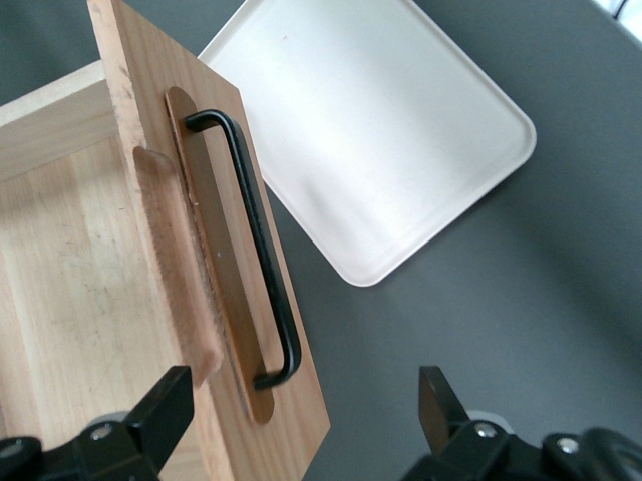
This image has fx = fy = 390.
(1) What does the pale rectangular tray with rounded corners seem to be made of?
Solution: It seems to be made of plastic.
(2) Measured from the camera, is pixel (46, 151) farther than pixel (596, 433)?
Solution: yes
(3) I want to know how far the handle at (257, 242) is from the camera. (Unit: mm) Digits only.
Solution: 216
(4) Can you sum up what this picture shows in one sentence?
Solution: An open wooden drawer with a black handle sits beside a white tray on a dark grey surface, with black gripper parts at the bottom edge.
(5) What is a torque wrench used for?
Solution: It is used to tighten a bolt or nut to a specific torque.
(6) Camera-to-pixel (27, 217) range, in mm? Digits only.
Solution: 348
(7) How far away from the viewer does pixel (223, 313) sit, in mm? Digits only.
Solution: 204
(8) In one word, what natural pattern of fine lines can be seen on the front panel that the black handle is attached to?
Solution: Grain
